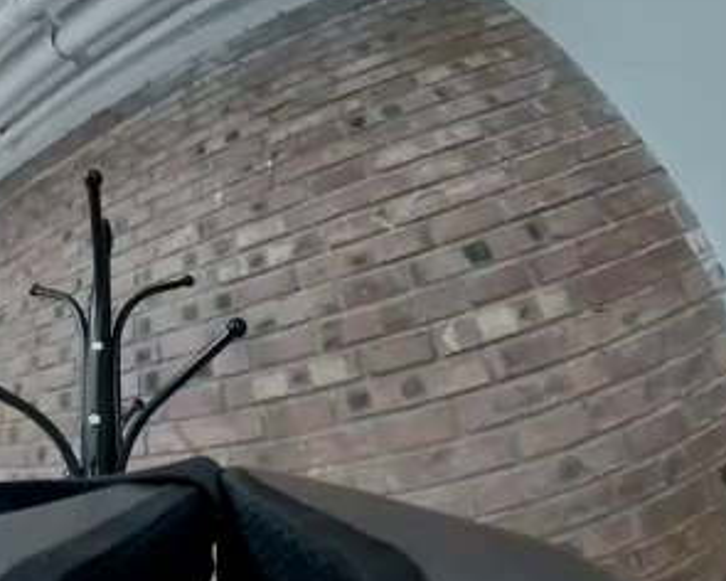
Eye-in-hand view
1. please estimate depth for the surface at (65,318)
Its depth is about 69.5cm.
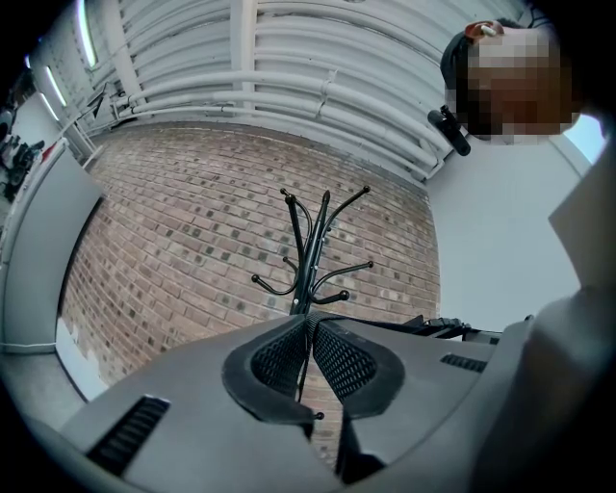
2. please estimate depth for the surface at (295,326)
Its depth is about 9.2cm.
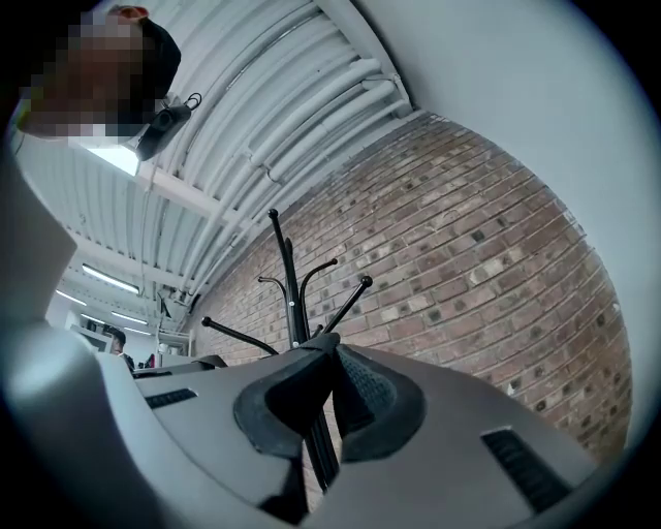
3. please estimate depth for the surface at (420,191)
Its depth is about 59.0cm.
